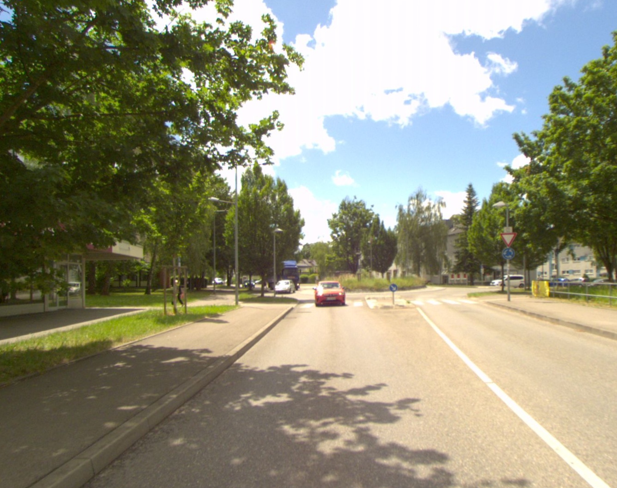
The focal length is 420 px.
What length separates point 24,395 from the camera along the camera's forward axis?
5.86 metres

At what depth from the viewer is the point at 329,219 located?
80.3 m

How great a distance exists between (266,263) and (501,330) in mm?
22860

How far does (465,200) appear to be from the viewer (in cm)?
6534

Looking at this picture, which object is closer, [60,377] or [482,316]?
[60,377]

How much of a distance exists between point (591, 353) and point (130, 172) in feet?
29.9

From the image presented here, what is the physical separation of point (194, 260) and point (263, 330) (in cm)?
3003

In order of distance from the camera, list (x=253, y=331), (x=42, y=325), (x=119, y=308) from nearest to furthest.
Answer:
(x=253, y=331) → (x=42, y=325) → (x=119, y=308)

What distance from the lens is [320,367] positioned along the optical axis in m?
7.73

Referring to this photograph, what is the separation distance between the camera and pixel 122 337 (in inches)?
437

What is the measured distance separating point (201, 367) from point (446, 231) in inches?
2567

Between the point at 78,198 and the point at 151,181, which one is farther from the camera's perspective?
the point at 151,181

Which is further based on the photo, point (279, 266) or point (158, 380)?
point (279, 266)

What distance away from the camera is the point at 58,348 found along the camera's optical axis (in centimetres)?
980

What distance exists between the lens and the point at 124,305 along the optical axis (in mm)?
25267

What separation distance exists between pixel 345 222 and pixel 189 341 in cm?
6953

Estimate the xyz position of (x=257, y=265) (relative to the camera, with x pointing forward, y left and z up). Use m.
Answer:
(33.07, 3.76, -1.79)

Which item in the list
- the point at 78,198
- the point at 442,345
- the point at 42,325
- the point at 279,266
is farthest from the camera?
the point at 279,266

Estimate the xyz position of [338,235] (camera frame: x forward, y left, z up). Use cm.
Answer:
(7919, -601, 136)

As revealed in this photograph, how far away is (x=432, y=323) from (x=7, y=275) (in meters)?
11.5

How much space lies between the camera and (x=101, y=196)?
7594 mm

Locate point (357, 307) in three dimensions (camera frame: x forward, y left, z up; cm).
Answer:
(2225, -272, -344)

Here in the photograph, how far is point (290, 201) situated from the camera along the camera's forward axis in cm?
3283
